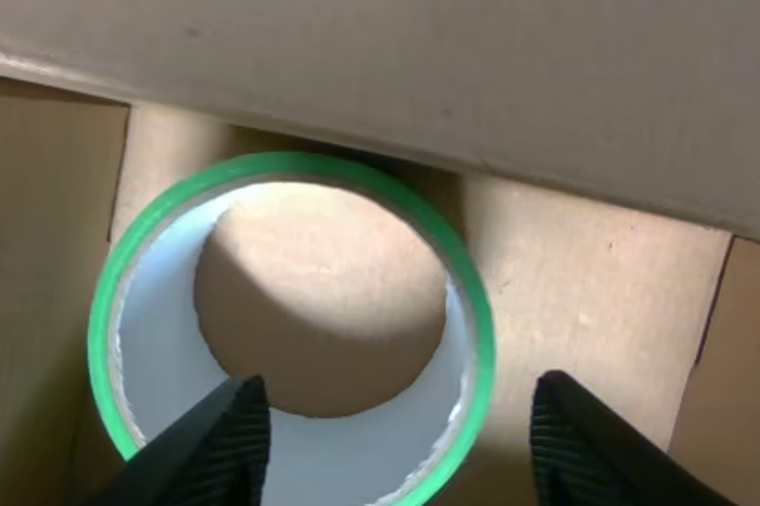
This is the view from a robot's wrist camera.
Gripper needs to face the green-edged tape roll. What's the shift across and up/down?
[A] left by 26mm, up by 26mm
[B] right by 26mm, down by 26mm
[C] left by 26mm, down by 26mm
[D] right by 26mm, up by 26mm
A
